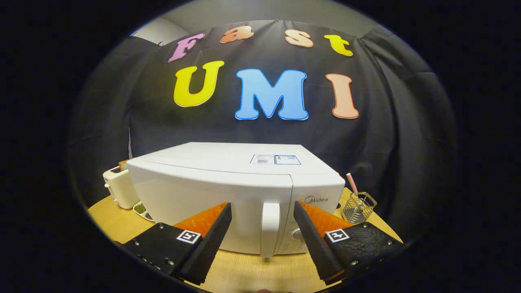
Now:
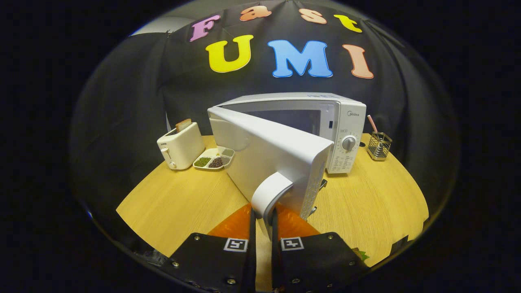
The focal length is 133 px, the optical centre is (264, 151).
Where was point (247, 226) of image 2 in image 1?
on the gripper
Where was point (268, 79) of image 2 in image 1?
[230, 121]
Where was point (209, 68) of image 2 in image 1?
[172, 99]
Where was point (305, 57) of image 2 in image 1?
[277, 93]
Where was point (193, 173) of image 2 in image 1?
[133, 216]
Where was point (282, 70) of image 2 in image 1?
[246, 110]
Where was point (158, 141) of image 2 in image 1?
[104, 174]
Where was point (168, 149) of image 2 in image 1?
[110, 186]
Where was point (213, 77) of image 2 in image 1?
[176, 109]
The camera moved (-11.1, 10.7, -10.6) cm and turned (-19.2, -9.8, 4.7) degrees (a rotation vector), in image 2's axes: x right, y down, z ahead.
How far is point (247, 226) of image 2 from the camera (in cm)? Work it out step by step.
Same point in image 1: it moves with the camera, so can't triangulate
Estimated depth: about 9.3 cm
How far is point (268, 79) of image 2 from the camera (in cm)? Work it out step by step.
Same point in image 1: (230, 121)
Lens distortion: too large to triangulate
Estimated depth: about 62.6 cm
